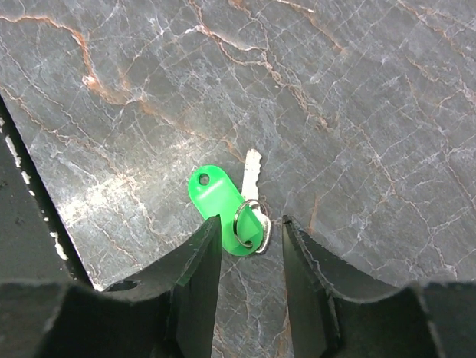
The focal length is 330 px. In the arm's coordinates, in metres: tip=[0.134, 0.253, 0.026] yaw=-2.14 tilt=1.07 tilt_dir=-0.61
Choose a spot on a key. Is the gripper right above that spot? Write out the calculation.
Key: pixel (253, 157)
Going straight down, the gripper lands at: (250, 223)
Error right in the picture ~ 0.001 m
Error up in the picture ~ 0.035 m
Picture right, in the arm's axes = (cos(yaw), sin(yaw)) = (cos(-2.14), sin(-2.14)) = (-0.539, -0.842)
Picture up, in the arm's axes = (-sin(yaw), cos(yaw)) = (0.842, -0.539)
Move = error right * picture right + error up * picture up = 0.001 * (-0.539, -0.842) + 0.035 * (0.842, -0.539) = (0.029, -0.020) m
New position = tip + move = (0.134, 0.253) + (0.029, -0.020) = (0.163, 0.233) m
Distance to move = sqrt(0.029**2 + (-0.020)**2) = 0.035 m
Lined up (within 0.02 m)? 0.035 >= 0.02, so no
